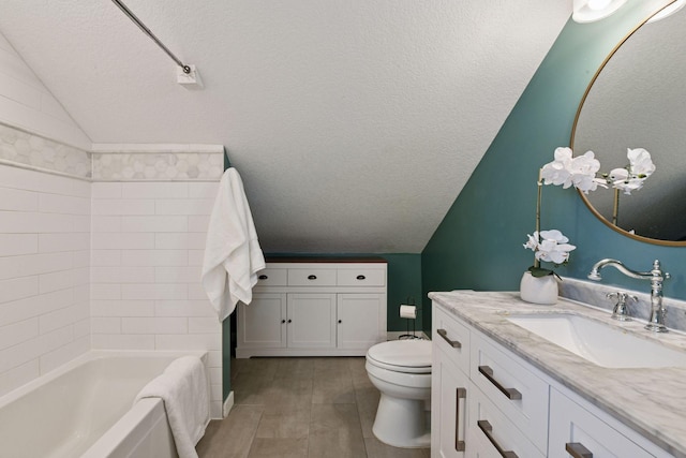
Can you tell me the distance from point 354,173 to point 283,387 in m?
1.66

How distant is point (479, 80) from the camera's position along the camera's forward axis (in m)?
1.74

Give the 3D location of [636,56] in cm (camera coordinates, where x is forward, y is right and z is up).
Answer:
(115, 100, 59)

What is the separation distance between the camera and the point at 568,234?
1430 mm

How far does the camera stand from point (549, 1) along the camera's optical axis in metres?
1.44

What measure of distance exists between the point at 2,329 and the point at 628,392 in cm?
222

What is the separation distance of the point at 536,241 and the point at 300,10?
1371 millimetres

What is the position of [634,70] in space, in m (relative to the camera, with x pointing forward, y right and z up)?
(1.16, 0.99, 0.54)

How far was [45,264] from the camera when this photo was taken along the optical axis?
175 cm

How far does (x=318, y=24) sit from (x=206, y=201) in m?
1.22

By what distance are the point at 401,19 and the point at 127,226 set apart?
6.41 ft

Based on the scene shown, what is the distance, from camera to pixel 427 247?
333cm

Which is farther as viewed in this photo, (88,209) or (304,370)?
(304,370)

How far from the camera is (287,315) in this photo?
3074 millimetres

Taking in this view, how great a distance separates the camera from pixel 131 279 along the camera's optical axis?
2.14 m

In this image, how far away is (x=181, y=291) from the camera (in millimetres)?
2137

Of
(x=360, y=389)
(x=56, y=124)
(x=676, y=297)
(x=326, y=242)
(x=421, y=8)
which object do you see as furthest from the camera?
(x=326, y=242)

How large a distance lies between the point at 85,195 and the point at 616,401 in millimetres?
2556

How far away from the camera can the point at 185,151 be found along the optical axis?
2.12 metres

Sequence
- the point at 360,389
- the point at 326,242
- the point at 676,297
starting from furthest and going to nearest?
the point at 326,242 → the point at 360,389 → the point at 676,297

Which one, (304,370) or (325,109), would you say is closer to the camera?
(325,109)

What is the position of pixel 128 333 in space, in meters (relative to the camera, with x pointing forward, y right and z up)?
(2.13, -1.35, -0.65)

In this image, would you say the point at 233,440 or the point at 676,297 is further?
the point at 233,440
